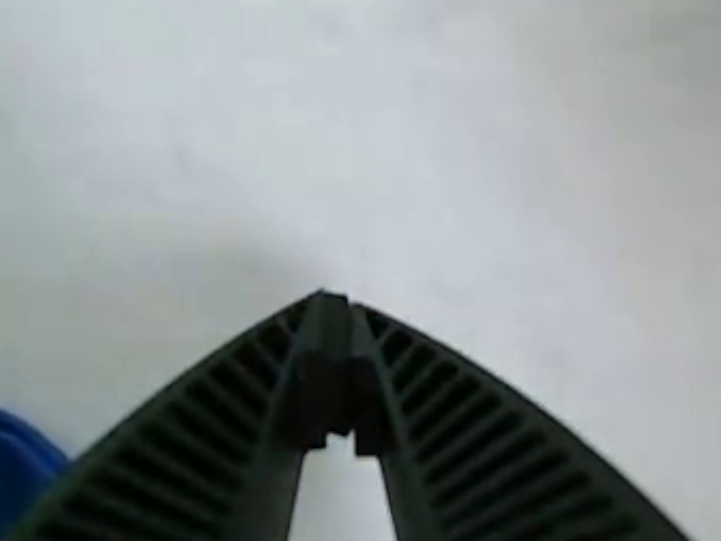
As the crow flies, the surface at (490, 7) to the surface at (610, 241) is 41 mm.
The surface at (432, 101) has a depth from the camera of 148 mm.
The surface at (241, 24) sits 148 mm from the camera.
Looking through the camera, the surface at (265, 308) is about 153 mm away.
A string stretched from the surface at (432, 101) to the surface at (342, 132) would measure 15 mm.
